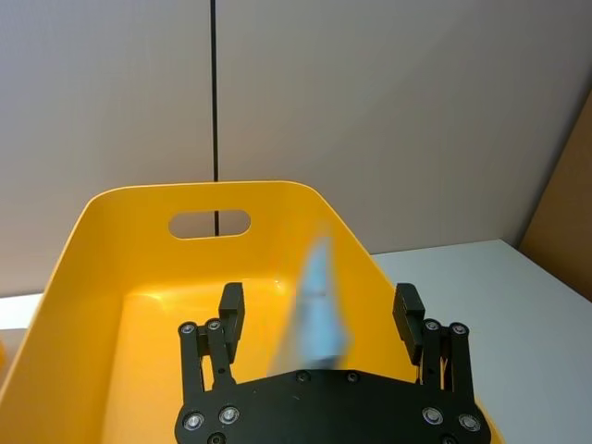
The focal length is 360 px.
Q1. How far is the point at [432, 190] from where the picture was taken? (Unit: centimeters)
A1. 45.2 centimeters

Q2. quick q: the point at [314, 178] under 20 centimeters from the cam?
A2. Nope

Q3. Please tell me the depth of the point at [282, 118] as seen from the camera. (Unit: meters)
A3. 0.352 meters

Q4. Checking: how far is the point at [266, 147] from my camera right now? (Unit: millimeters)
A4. 362 millimeters

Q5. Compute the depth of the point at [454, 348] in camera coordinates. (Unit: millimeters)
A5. 139 millimeters

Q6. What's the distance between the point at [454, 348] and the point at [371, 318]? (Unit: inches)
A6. 4.9 inches

